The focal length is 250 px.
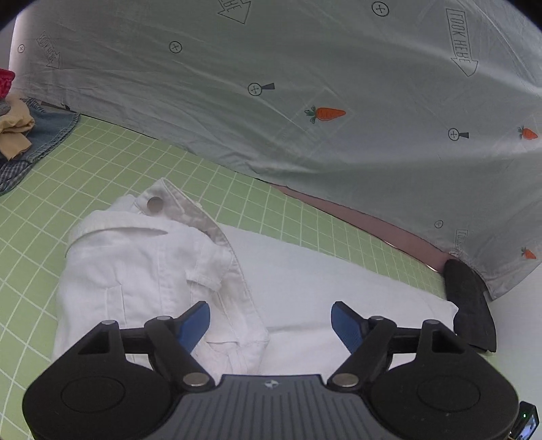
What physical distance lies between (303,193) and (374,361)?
19.97 inches

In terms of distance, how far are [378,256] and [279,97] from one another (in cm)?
40.8

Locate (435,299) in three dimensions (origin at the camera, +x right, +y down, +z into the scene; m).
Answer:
(0.389, 0.127, 0.498)

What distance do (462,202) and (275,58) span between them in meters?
0.57

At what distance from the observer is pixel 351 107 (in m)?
0.41

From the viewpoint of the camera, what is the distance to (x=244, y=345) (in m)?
0.24

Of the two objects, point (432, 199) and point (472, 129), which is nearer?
point (472, 129)

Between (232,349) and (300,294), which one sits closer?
(232,349)

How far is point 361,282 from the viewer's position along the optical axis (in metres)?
0.43

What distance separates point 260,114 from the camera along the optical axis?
45.4cm

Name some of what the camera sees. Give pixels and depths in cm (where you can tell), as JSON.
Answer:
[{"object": "legs", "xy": [338, 288], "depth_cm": 39.3}, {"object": "grey printed sheet", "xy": [305, 101], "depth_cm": 42.2}, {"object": "metal button", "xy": [155, 203]}, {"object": "green grid mat", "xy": [101, 162], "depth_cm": 36.9}]

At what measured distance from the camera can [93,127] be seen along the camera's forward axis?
0.42m

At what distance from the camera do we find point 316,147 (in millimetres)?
480

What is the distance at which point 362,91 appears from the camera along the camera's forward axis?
385 millimetres

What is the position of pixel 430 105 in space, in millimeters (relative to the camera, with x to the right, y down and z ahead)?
(312, -274, 364)

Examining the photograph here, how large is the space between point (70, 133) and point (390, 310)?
0.74 m

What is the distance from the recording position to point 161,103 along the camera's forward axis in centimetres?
45.2

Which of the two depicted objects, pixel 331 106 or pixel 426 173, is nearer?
pixel 331 106
